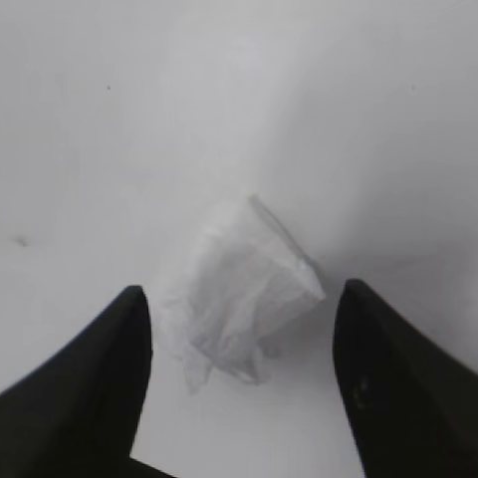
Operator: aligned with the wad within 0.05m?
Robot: yes
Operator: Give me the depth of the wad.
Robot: about 0.183m
